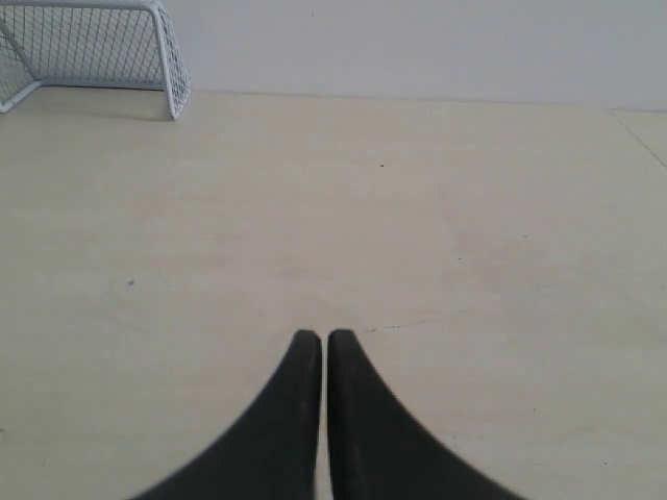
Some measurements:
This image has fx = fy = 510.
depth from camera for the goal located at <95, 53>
62 centimetres.
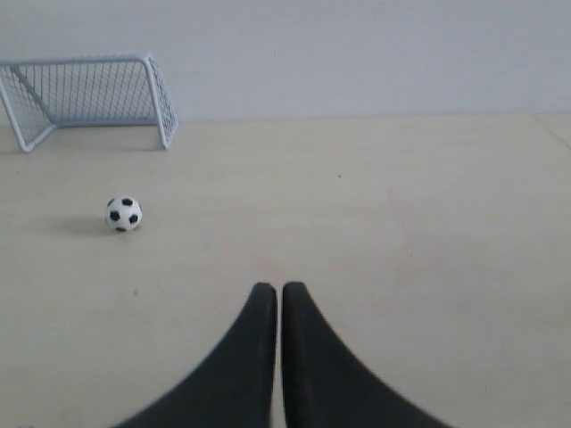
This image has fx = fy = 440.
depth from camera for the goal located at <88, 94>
65 centimetres.
